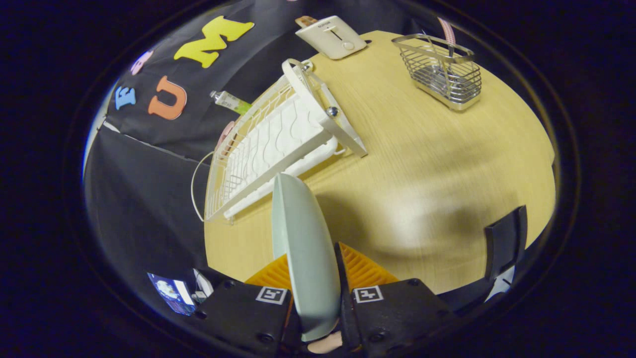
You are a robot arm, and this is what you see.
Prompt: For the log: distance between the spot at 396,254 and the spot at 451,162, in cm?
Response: About 12.0cm, straight-line.

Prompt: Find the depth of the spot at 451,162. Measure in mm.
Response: The spot at 451,162 sits about 122mm away.

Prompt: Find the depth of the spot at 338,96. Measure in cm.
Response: Roughly 27.2cm from the viewpoint.

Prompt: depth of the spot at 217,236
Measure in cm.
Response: It's 42.9cm away.

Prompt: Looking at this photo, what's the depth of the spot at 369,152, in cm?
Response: Around 19.0cm.

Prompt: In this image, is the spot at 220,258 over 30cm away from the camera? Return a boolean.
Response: true

